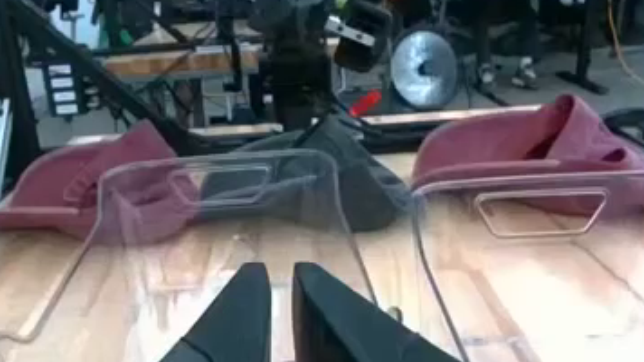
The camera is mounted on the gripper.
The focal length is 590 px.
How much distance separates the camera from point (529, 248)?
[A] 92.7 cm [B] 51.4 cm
[B]

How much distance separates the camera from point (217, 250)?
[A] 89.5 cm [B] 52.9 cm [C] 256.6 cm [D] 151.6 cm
[B]

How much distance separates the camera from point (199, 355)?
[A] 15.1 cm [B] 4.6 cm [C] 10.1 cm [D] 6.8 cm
[D]

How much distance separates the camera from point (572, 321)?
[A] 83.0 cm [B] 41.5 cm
[B]

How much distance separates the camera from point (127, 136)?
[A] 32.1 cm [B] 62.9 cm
[B]

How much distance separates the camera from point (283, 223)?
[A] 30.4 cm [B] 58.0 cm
[B]

